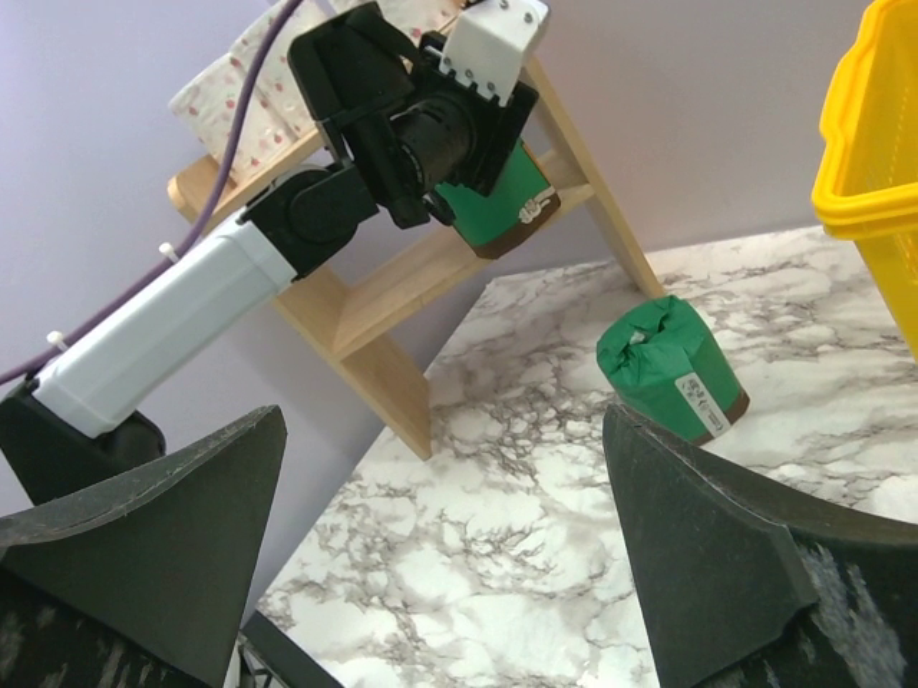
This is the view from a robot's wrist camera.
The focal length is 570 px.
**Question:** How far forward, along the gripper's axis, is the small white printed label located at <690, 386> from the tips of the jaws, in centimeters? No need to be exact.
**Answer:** 21 centimeters along the approach axis.

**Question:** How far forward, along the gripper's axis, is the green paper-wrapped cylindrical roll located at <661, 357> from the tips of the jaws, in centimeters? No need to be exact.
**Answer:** 23 centimeters along the approach axis.

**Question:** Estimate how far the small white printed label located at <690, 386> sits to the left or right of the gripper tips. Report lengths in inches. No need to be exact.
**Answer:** 8 inches to the right, roughly.

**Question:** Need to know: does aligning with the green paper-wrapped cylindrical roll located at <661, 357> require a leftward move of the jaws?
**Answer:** no

